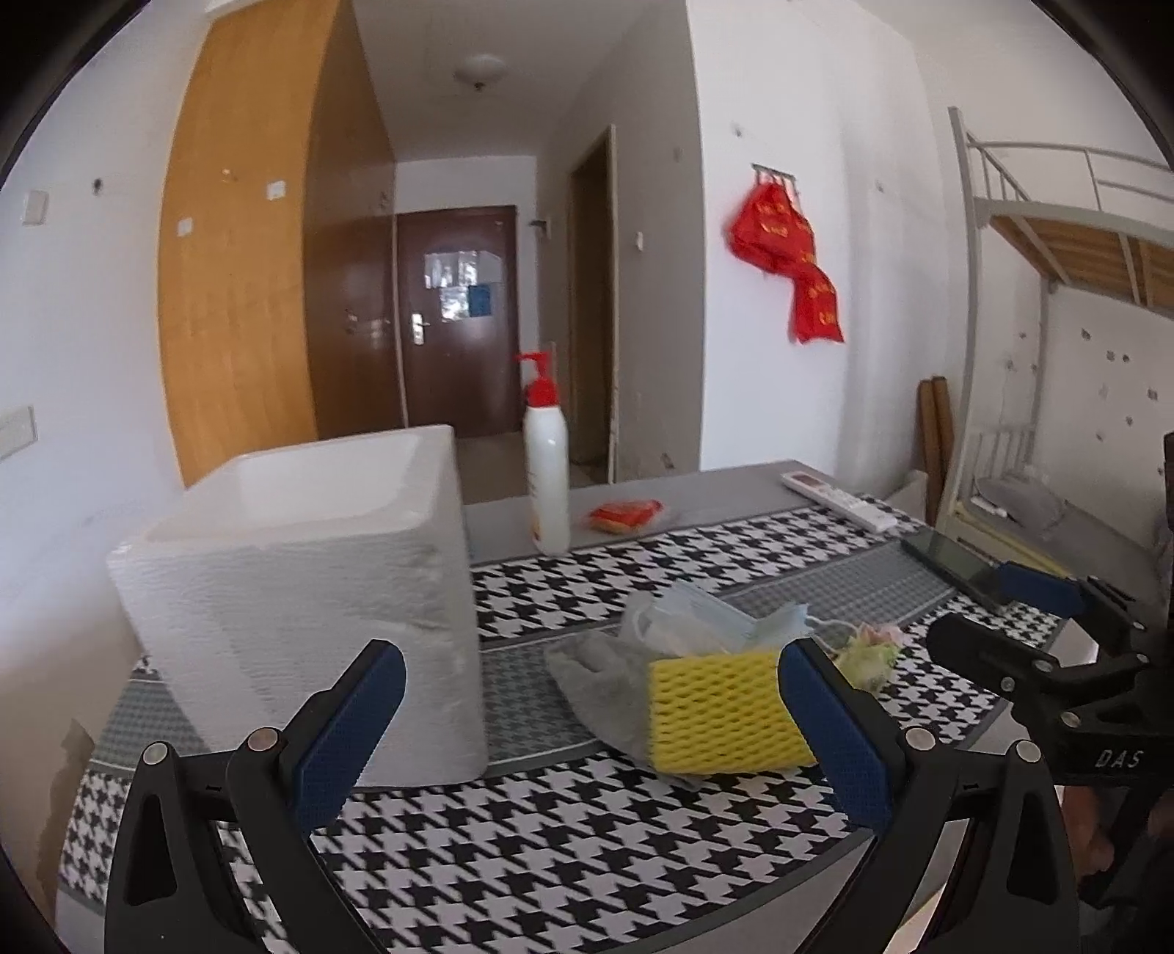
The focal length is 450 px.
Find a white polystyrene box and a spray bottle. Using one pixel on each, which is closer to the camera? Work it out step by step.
White polystyrene box: at (295, 558), depth ≈ 14.3 cm
Spray bottle: at (544, 428), depth ≈ 40.9 cm
Compare the depths: 14.3 < 40.9
Answer: white polystyrene box
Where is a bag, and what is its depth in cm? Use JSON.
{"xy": [772, 236], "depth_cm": 117.4}
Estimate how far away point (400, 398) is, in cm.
340.8
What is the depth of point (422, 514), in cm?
16.1
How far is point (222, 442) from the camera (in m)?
1.115
